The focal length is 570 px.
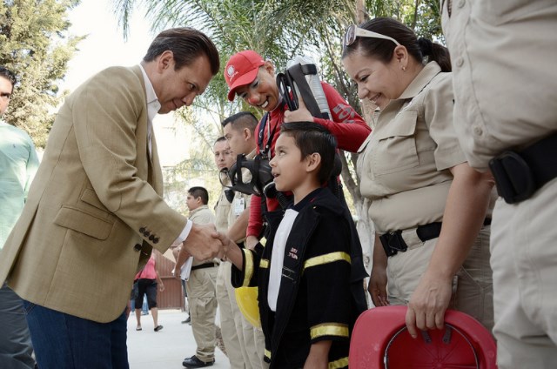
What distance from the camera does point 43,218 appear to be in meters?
2.16

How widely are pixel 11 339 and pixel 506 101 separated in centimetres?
320

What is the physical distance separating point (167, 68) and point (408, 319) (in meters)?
1.50

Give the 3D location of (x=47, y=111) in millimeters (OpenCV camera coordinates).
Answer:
(-7301, -2296, 18125)

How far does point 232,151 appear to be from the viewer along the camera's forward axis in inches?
192

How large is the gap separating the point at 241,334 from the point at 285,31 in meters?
4.54

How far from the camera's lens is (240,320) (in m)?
3.90

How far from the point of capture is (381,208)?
2102 mm

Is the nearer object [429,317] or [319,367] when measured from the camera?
[429,317]

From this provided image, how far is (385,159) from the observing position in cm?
205

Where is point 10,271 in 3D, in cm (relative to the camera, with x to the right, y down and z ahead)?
(-104, 34, 223)

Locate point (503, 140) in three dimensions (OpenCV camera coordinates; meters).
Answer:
(0.46, -0.09, 1.18)

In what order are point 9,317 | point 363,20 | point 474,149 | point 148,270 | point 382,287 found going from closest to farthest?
point 474,149, point 382,287, point 9,317, point 363,20, point 148,270

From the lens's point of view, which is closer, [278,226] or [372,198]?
[372,198]

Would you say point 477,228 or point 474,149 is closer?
point 474,149

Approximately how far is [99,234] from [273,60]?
5.70 meters

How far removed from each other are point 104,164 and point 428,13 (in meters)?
5.85

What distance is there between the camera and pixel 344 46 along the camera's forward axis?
236cm

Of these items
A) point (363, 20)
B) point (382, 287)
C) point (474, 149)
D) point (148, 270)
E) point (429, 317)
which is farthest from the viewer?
point (148, 270)

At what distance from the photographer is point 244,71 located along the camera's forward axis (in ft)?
10.7

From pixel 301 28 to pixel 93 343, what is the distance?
5561mm

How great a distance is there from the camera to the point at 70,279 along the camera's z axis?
213cm

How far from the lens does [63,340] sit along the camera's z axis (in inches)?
83.4
